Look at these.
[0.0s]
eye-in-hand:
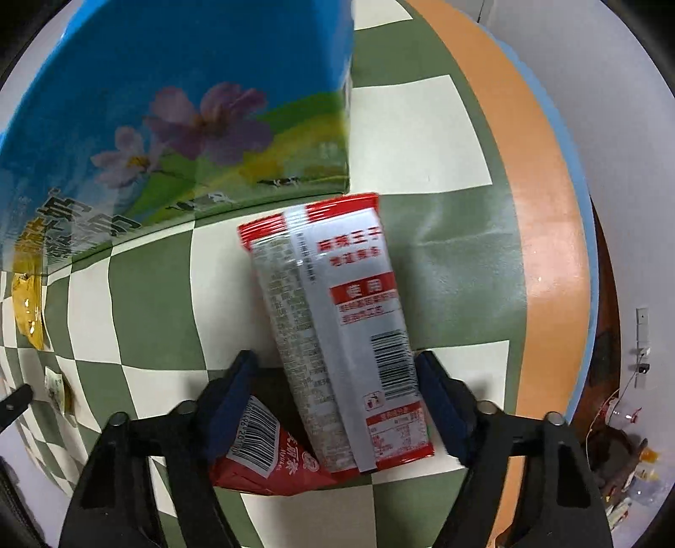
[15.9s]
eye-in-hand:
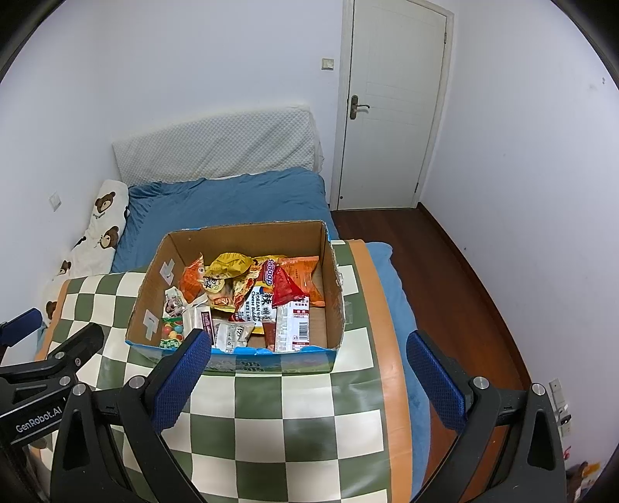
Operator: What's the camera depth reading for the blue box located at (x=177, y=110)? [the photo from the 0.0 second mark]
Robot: roughly 50 millimetres
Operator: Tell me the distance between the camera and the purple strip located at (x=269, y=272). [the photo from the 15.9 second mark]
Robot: roughly 449 millimetres
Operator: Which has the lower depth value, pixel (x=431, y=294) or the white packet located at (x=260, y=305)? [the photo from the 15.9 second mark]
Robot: the white packet located at (x=260, y=305)
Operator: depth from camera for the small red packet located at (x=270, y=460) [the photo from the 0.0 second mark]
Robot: roughly 82 millimetres
